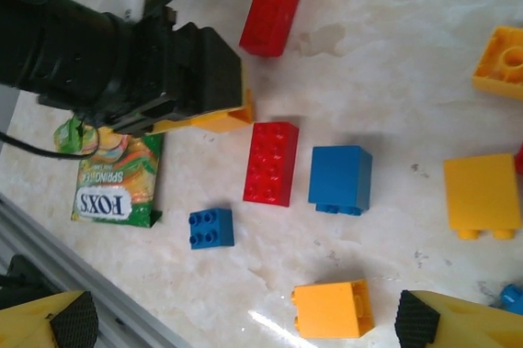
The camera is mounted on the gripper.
Between the yellow brick at 481,183 and the blue brick at 340,168, which has the larger pixel column number, counting from the image's left edge: the blue brick at 340,168 or the yellow brick at 481,183?
the yellow brick

If I widen the canvas only on the side where the yellow brick at 481,183 lies relative to the gripper, do I extend the right or left edge?
right

